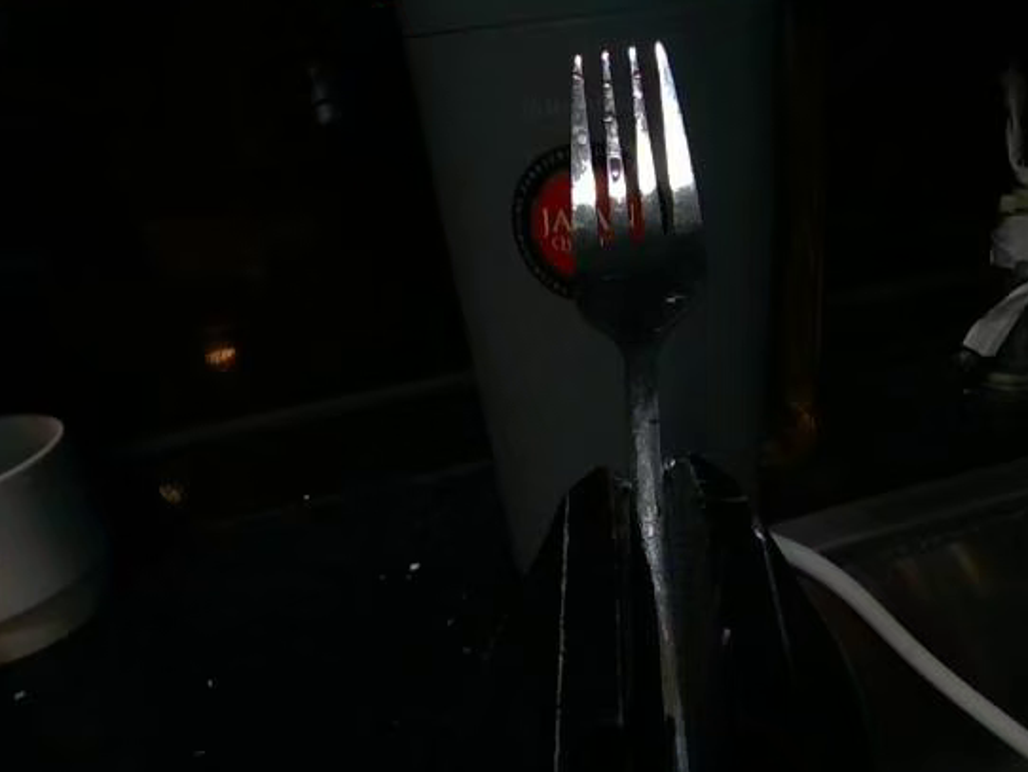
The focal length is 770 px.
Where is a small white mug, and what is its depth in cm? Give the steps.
Position in the image: (42, 552)
Endpoints: (41, 416), (41, 647)
Size in the image = 647 - 416 = 231 px
Real size: about 10.0 cm
Depth = focal length * real size / size in the image = 770 * 10.0 / 231 = 33.3 cm
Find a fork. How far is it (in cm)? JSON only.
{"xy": [642, 260], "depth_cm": 12.4}
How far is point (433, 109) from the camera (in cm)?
23.7
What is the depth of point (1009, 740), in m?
0.357
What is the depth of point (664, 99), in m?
0.133
